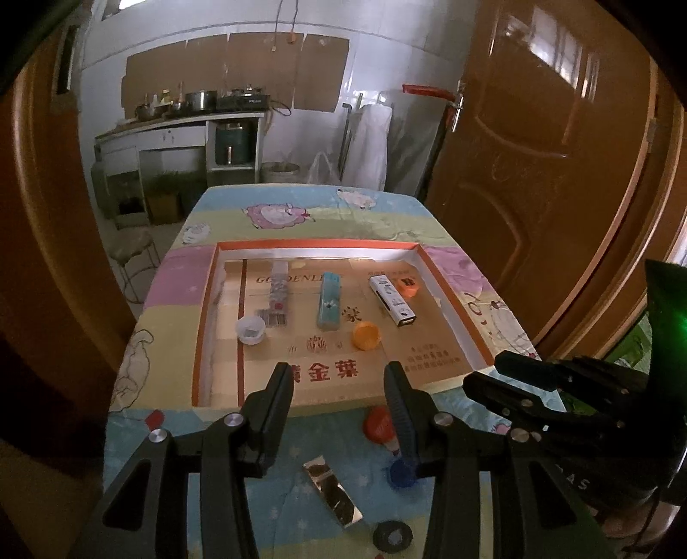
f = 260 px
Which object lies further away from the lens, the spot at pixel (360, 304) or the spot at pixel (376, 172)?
the spot at pixel (376, 172)
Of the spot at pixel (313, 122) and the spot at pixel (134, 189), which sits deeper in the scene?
the spot at pixel (313, 122)
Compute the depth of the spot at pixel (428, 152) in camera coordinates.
3.9 feet
